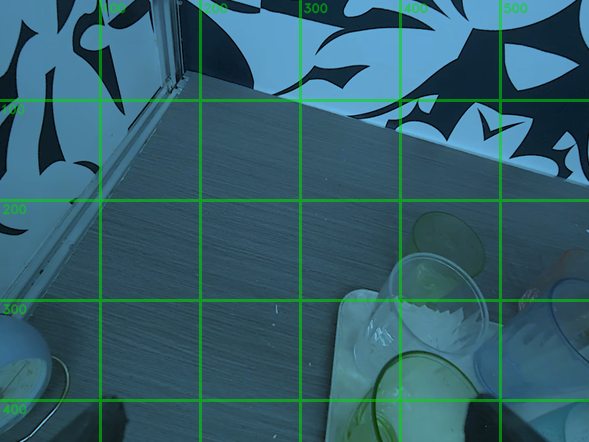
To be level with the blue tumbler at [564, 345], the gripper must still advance 14.5 centimetres.
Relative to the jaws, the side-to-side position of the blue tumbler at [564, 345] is 21.9 centimetres to the right.
